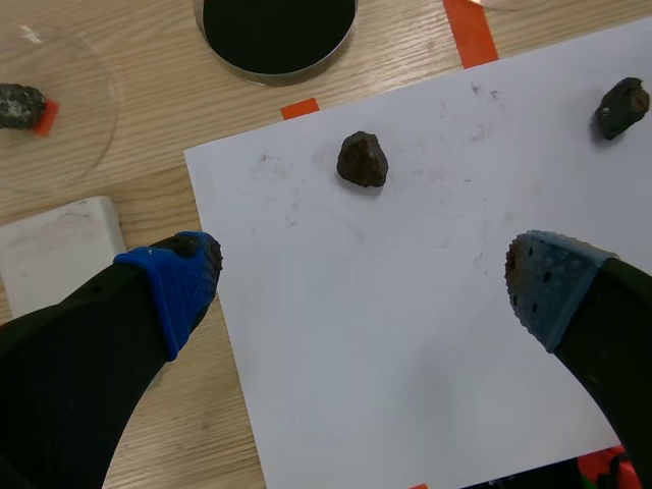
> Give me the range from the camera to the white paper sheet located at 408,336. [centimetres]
Around 20.8 cm.
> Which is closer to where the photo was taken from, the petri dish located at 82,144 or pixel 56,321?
Pixel 56,321.
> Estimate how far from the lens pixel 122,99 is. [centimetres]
Around 22.1 cm.
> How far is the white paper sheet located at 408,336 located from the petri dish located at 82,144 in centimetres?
Around 20.6 cm.
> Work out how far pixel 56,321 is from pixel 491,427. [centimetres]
Around 20.4 cm.
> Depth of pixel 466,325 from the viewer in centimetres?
Around 20.7 cm.
